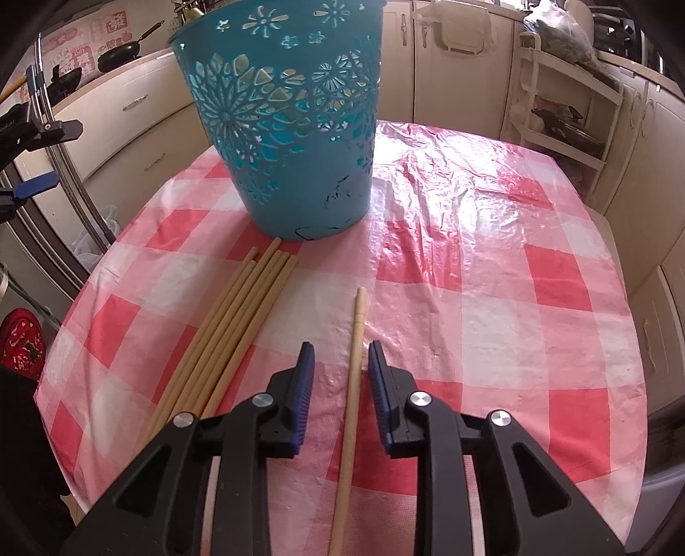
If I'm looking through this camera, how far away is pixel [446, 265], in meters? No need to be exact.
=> Approximately 0.16 m
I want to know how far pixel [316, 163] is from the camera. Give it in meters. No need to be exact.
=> Approximately 0.13 m
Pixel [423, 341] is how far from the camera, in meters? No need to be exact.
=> Approximately 0.13 m
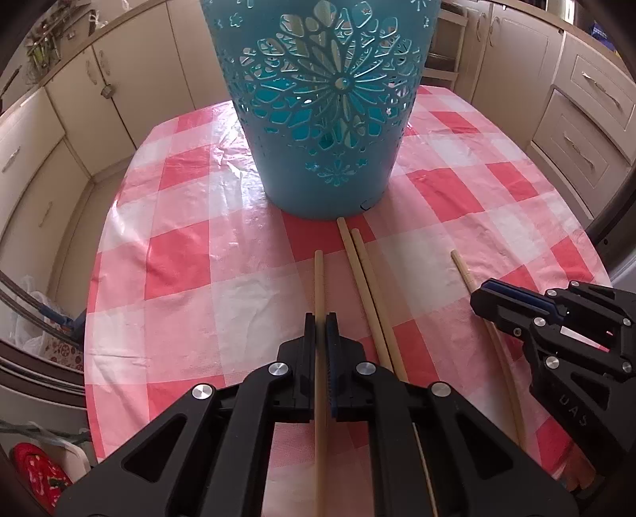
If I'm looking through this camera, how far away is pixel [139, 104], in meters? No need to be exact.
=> Approximately 0.70 m
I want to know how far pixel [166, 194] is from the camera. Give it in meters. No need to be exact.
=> Approximately 0.19 m
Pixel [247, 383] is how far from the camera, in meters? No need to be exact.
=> Approximately 0.07 m
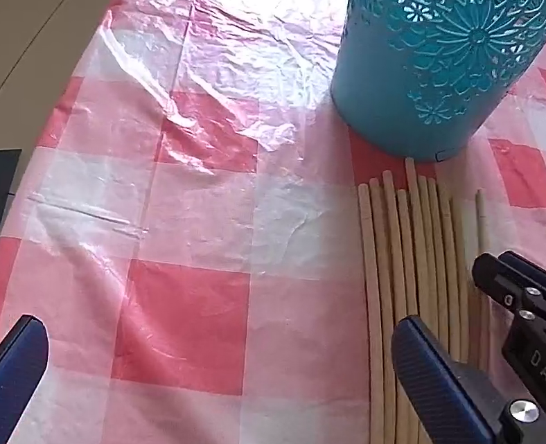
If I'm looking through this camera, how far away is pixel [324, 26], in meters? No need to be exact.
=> Approximately 0.30 m
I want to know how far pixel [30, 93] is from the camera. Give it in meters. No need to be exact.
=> Approximately 0.77 m
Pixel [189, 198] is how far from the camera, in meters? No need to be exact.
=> Approximately 0.21 m
